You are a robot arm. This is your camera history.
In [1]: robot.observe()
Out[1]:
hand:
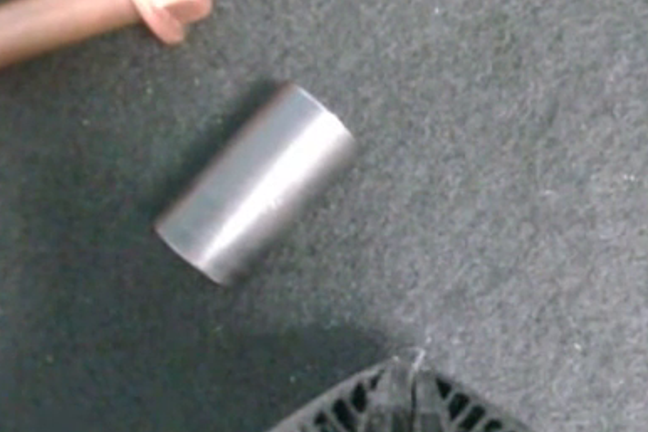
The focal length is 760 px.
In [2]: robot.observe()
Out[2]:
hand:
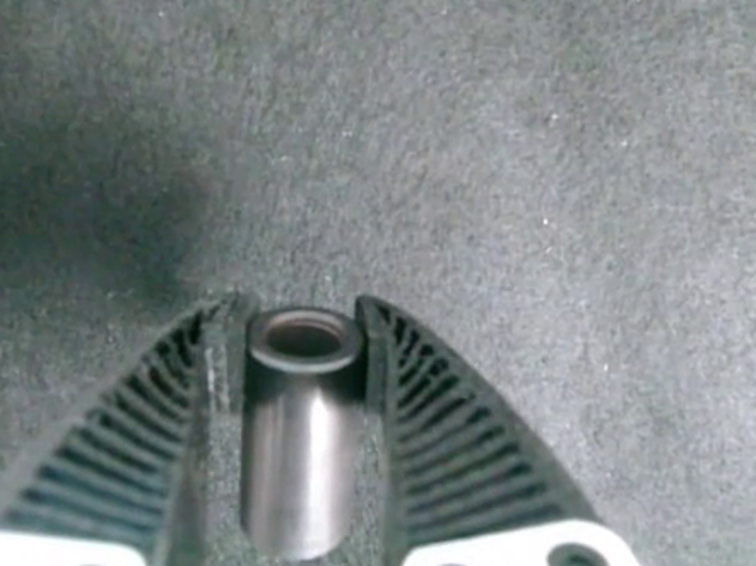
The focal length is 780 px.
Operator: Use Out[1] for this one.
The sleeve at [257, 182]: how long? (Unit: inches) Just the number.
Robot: 1.3
